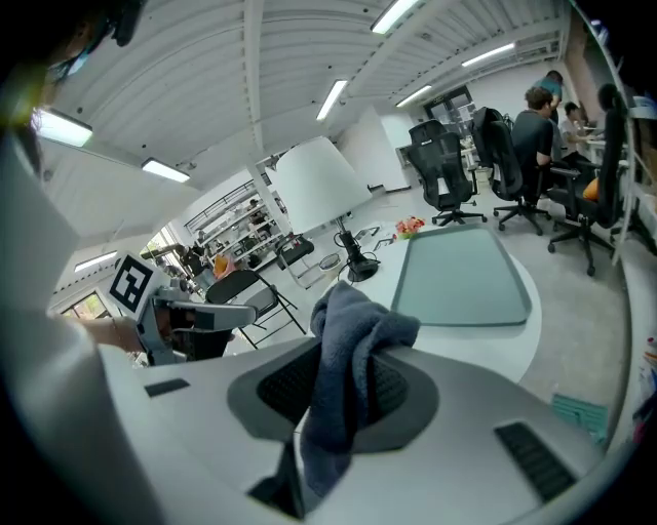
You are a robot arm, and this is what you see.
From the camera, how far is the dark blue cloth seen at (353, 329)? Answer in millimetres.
It's about 86 mm away.
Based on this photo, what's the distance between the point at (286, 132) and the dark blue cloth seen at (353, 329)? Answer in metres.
Straight line: 4.371 m.
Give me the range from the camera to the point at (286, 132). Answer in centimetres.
I'd say 297.7 cm.
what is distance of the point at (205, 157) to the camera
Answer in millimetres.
Looks like 2127 mm.
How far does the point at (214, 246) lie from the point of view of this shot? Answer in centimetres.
I'd say 329.0 cm.
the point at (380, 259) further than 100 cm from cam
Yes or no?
no
